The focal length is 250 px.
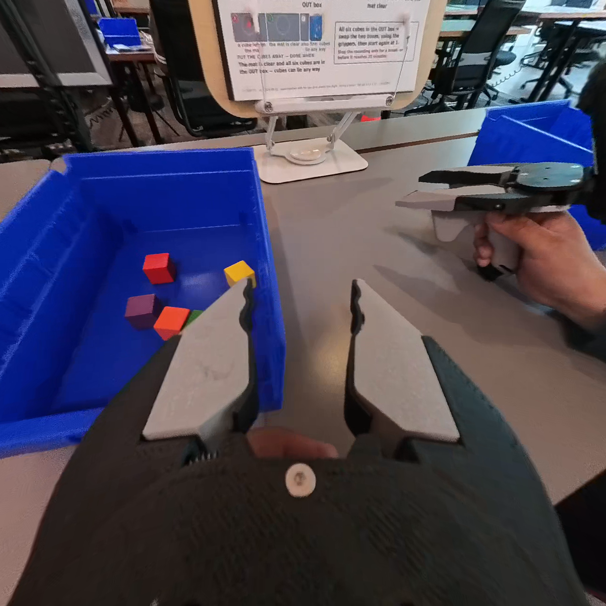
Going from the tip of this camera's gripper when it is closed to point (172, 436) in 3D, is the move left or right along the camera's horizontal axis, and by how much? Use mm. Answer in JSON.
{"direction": "left", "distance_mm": 31}

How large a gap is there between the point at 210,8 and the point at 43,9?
48.5 cm

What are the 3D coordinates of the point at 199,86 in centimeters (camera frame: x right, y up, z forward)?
(-63.3, 131.9, 155.3)

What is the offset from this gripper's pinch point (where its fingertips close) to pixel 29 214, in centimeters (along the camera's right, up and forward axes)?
(-24.5, 6.5, 7.5)

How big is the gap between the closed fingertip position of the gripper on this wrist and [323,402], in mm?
130

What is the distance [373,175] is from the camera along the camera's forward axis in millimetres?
500

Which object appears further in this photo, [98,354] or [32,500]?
[98,354]

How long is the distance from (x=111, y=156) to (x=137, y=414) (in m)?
0.340

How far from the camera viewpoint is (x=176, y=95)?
5.031 feet

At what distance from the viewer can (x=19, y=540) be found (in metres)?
0.167

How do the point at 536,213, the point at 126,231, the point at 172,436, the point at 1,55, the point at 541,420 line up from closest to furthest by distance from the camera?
the point at 172,436 < the point at 541,420 < the point at 536,213 < the point at 126,231 < the point at 1,55

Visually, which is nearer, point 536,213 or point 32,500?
point 32,500

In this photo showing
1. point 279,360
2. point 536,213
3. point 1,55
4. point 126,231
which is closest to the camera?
point 279,360

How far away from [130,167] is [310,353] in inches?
11.84

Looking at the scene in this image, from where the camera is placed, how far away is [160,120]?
263.4 cm

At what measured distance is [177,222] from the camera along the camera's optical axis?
1.183ft

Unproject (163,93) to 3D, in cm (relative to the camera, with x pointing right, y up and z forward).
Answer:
(-180.1, 271.3, 329.4)

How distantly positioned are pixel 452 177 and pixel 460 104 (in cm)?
369.0

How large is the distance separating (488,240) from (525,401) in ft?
0.582

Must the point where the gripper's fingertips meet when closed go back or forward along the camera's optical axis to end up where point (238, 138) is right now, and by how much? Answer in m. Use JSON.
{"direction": "forward", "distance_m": 0.435}

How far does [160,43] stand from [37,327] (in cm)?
183.0

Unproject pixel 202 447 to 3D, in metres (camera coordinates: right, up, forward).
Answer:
(-0.025, -0.036, 0.063)

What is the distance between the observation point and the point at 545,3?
3988 millimetres

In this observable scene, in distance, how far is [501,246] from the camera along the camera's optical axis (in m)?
0.290

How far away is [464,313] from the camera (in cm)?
29.4

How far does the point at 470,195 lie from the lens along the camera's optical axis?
25.0 cm
